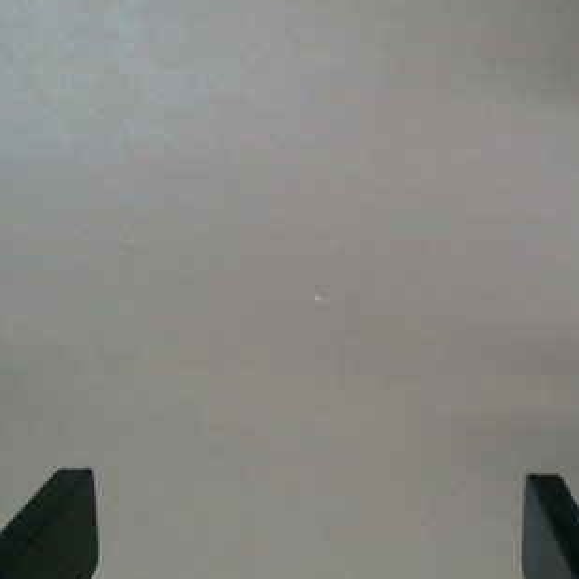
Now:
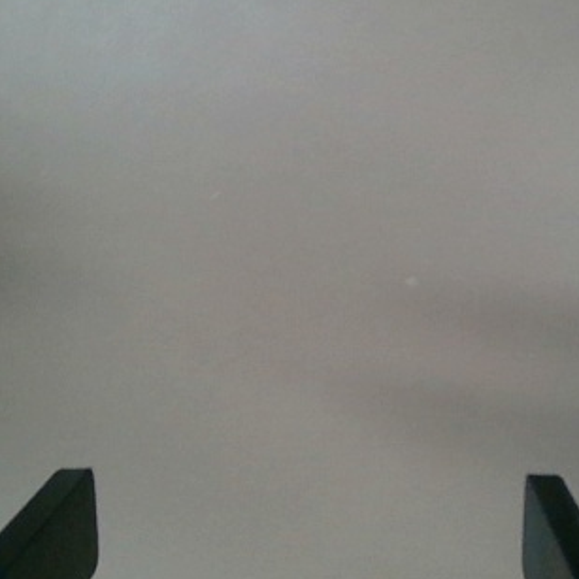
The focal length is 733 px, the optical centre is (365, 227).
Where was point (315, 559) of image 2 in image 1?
[262, 573]
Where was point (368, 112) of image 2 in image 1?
[259, 150]
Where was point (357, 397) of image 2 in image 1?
[281, 413]
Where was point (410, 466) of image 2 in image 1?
[338, 474]
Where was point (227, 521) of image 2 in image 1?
[176, 545]
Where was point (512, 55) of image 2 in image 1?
[380, 85]
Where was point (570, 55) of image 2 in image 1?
[432, 79]
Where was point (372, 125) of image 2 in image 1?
[264, 162]
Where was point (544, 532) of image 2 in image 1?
on the gripper
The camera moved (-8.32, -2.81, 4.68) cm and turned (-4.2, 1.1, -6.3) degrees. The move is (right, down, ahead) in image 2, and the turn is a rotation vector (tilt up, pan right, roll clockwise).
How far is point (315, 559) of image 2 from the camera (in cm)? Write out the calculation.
Same point in image 1: (262, 573)
Lens distortion: small
Without the rotation = (262, 573) rotated by (4.2, -1.1, 6.3) degrees = (217, 497)
Shift in x = 217 - 315 = -98 px
Pixels from centre = 217 - 365 = -148 px
Depth = (focal length * move right - pixels from centre * move ahead) / shift = (733 * (-8.32) - (-148) * 4.68) / (-98) = (-6098.56 - (-692.64)) / (-98) = -5405.92 / (-98) = 55.2 cm
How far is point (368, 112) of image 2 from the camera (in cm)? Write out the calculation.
Same point in image 1: (259, 150)
Lens distortion: small
Without the rotation = (259, 150) rotated by (4.2, -1.1, 6.3) degrees = (256, 83)
Shift in x = 256 - 368 = -112 px
Pixels from centre = 256 - 365 = -109 px
Depth = (focal length * move right - pixels from centre * move ahead) / shift = (733 * (-8.32) - (-109) * 4.68) / (-112) = (-6098.56 - (-510.12)) / (-112) = -5588.44 / (-112) = 49.9 cm
